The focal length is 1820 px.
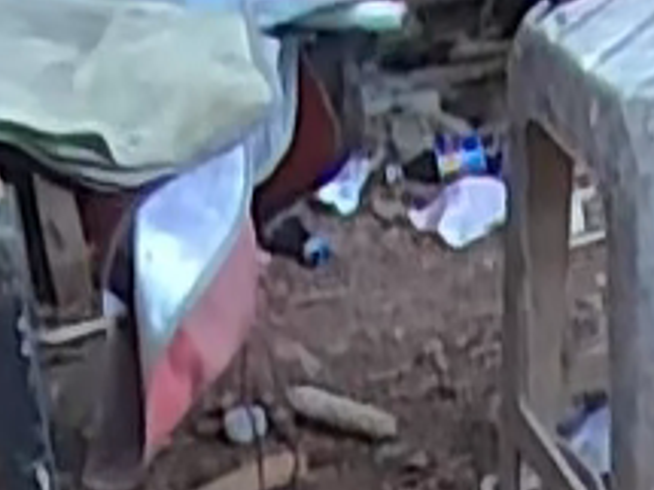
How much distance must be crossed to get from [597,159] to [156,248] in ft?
0.977

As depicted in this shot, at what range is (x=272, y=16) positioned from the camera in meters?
1.283

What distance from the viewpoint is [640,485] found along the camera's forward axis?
4.059 ft

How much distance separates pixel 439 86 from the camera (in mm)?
2612

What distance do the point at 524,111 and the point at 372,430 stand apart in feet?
1.734

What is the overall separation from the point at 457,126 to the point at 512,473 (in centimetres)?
100.1

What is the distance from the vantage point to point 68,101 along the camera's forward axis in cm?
111.4

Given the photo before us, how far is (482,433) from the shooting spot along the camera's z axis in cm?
176.0

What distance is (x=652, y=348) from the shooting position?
3.983 ft

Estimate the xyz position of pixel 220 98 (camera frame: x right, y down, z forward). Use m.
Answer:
(-0.066, -0.092, 1.169)

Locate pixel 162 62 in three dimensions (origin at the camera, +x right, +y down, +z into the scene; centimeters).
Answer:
(-10.1, -11.3, 116.4)

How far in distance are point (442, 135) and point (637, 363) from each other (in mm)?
1297

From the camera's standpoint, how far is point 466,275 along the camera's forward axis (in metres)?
2.050

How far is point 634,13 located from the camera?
134.6cm

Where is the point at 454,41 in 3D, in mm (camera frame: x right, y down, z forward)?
(187, -298, 2675)

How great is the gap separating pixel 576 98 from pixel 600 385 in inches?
18.38

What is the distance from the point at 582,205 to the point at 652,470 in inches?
30.12

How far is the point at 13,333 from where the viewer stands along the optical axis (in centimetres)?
93.6
